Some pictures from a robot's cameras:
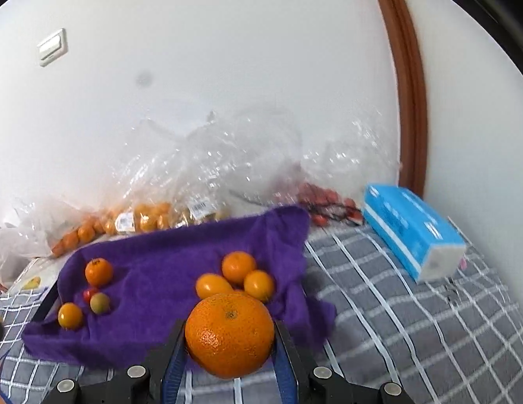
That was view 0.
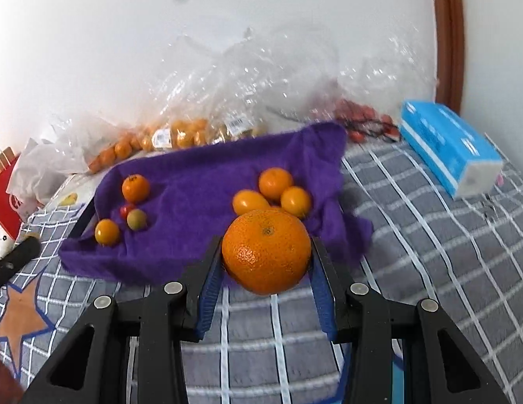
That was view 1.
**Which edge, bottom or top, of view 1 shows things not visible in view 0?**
Bottom

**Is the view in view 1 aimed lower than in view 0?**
Yes

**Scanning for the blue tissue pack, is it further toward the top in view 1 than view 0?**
Yes

